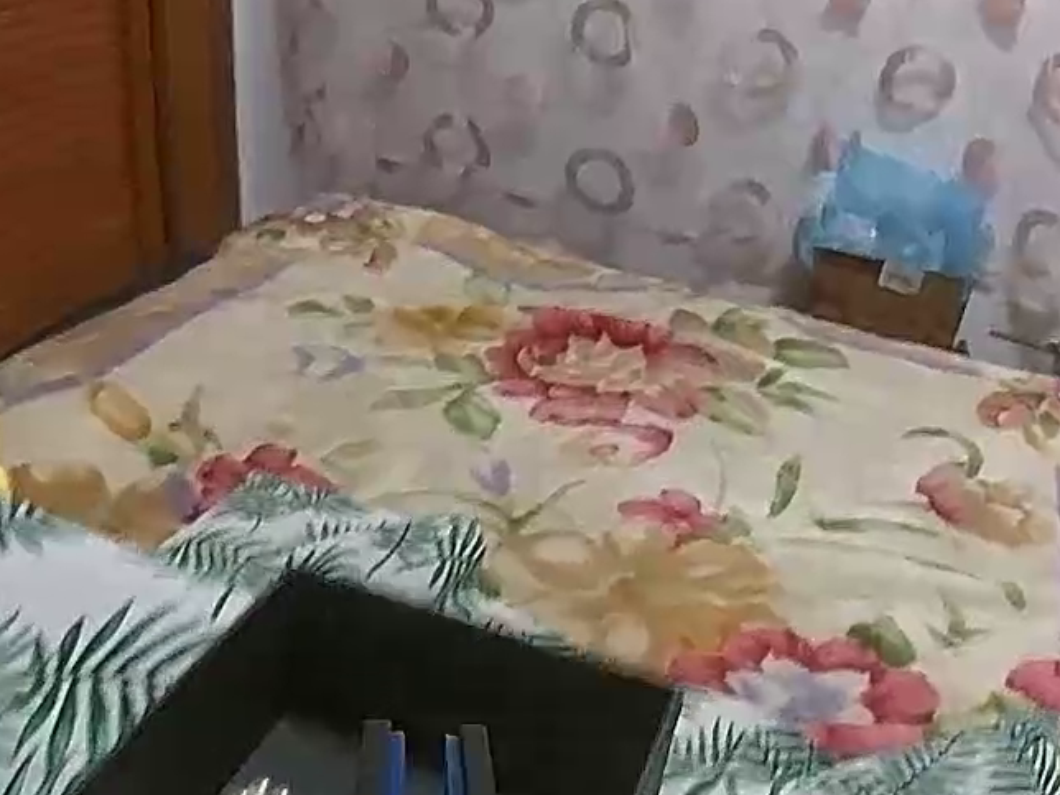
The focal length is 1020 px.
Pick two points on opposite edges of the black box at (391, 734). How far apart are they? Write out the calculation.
Actual size ≈ 16.1 cm
Edge pixels: (75, 792), (663, 686)
Size in the image = sqrt((663 - 75)^2 + (792 - 686)^2) = 597 px
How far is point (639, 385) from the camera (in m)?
1.15
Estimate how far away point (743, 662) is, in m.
0.75
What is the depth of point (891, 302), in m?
1.64
